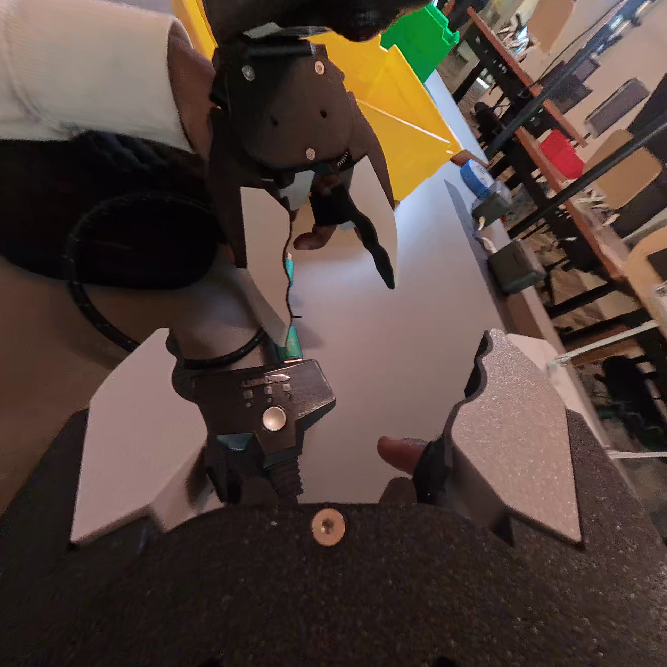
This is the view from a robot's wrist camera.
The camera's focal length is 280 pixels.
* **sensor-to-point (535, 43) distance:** 197.7 cm
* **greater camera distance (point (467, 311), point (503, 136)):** Point (503, 136)
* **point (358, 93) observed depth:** 44.8 cm
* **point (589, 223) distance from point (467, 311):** 162.1 cm
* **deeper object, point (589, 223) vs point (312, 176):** Point (589, 223)
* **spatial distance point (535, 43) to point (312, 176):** 301.1 cm
